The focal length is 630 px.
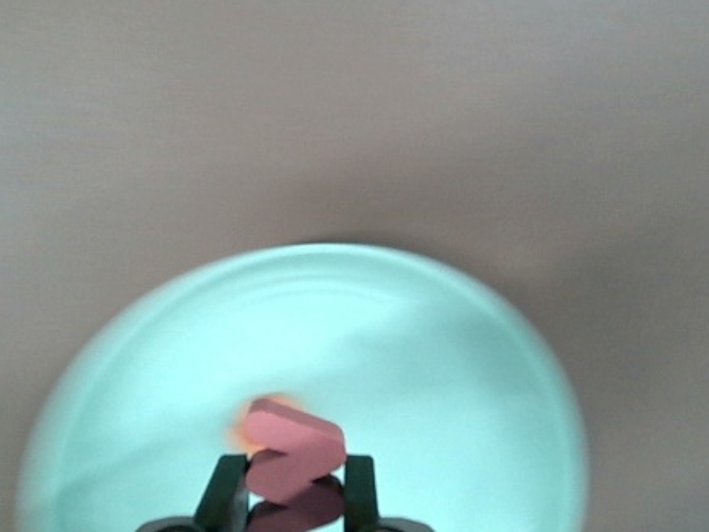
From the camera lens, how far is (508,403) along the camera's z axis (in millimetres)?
245

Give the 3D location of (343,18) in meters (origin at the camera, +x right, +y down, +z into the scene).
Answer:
(-0.004, -0.089, 0.224)

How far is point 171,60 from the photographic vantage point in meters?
0.218

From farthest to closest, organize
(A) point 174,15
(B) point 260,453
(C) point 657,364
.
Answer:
(C) point 657,364
(A) point 174,15
(B) point 260,453

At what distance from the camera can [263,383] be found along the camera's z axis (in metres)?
0.233

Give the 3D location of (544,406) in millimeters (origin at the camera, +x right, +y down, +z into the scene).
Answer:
(72, 53, 240)

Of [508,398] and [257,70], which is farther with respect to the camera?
[508,398]

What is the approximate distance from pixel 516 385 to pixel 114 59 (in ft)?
0.618

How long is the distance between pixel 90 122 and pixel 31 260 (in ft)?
0.176

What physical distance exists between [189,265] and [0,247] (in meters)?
0.066

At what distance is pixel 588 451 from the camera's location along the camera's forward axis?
267 millimetres

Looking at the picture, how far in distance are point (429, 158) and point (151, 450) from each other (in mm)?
150

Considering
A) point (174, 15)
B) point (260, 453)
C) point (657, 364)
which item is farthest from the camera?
point (657, 364)

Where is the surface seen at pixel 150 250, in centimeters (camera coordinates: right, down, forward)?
(-7.4, -0.6, 22.7)

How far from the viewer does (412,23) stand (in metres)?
0.228

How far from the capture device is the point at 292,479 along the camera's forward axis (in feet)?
0.488

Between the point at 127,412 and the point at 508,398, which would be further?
the point at 508,398

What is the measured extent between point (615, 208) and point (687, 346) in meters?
0.069

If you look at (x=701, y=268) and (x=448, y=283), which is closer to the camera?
(x=448, y=283)

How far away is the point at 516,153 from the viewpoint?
24.2cm

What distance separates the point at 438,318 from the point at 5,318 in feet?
0.518

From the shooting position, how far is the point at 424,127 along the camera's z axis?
0.235m

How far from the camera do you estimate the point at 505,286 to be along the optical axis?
0.817 feet
